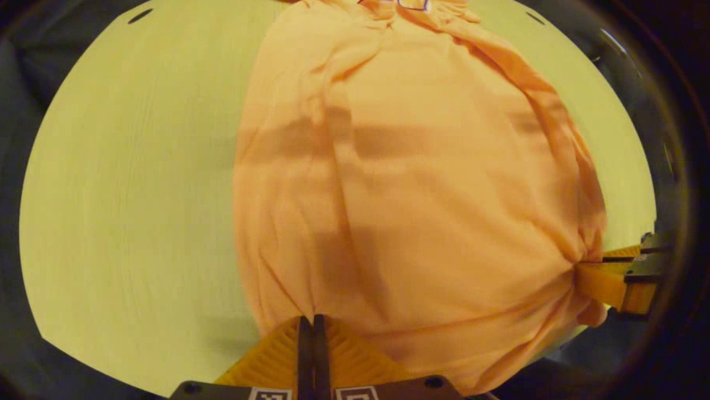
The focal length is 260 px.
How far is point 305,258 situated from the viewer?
0.135 meters

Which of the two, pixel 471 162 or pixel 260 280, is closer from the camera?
pixel 260 280

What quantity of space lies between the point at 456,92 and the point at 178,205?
0.226 metres

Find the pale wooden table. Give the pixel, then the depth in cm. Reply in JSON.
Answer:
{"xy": [137, 198], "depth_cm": 13.6}

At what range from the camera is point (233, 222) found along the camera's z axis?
0.140 m

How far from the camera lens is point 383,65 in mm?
169

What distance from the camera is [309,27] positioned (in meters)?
0.177

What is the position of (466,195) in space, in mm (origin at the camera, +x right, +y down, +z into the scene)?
(72, -4, 150)

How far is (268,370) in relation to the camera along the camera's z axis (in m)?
0.075

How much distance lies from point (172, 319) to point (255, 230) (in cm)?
10.1

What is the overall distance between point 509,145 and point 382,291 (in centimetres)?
15.2

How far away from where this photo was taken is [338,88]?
0.159 metres

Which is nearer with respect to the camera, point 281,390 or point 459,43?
point 281,390

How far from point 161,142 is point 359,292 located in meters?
0.190

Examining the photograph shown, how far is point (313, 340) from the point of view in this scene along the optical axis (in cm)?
10.3

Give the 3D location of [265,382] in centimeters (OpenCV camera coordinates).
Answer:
(-3.0, 7.9, 6.6)

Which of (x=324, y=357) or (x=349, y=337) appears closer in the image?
(x=324, y=357)

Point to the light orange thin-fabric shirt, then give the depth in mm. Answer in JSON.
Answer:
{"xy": [405, 181], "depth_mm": 148}

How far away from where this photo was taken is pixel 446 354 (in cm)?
13.3
